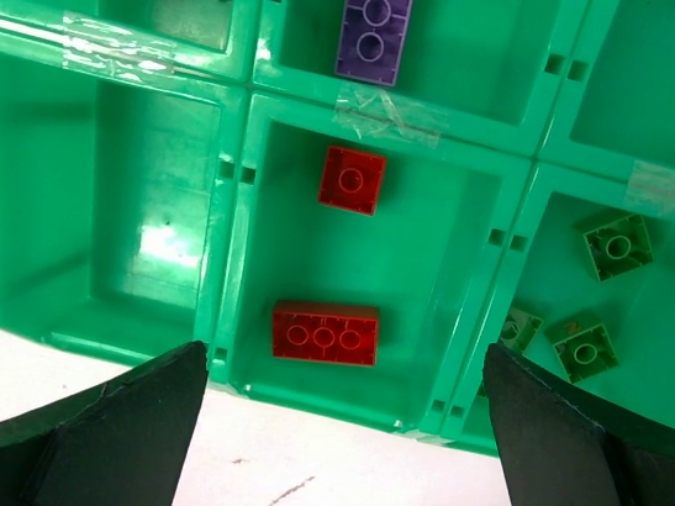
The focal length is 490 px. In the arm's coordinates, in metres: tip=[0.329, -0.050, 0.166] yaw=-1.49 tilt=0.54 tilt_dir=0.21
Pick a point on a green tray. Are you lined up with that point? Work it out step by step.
Green tray: at (237, 249)
Spot straight below the gripper: (373, 240)
Error right in the picture ≈ -0.057 m
Error up in the picture ≈ 0.013 m
Picture right, in the arm's axes = (cos(yaw), sin(yaw)) = (cos(-1.49), sin(-1.49)) = (0.081, -0.997)
Picture up, in the arm's axes = (-sin(yaw), cos(yaw)) = (0.997, 0.081)
Move = error right * picture right + error up * picture up = -0.057 * (0.081, -0.997) + 0.013 * (0.997, 0.081) = (0.008, 0.058) m
Target = tip + move = (0.329, -0.050) + (0.008, 0.058) = (0.337, 0.008) m
Distance to move = sqrt(0.008^2 + 0.058^2) = 0.059 m
Lined up (within 0.02 m)? 0.059 >= 0.02, so no
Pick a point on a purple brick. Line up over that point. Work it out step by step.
Purple brick: at (375, 33)
Spot straight below the gripper: (373, 240)
Error right in the picture ≈ 0.002 m
Error up in the picture ≈ 0.108 m
Picture right, in the arm's axes = (cos(yaw), sin(yaw)) = (cos(-1.49), sin(-1.49)) = (0.081, -0.997)
Picture up, in the arm's axes = (-sin(yaw), cos(yaw)) = (0.997, 0.081)
Move = error right * picture right + error up * picture up = 0.002 * (0.081, -0.997) + 0.108 * (0.997, 0.081) = (0.108, 0.007) m
Target = tip + move = (0.329, -0.050) + (0.108, 0.007) = (0.437, -0.043) m
Distance to move = sqrt(0.108^2 + 0.007^2) = 0.108 m
Lined up before the move (within 0.02 m)? 0.108 >= 0.02, so no
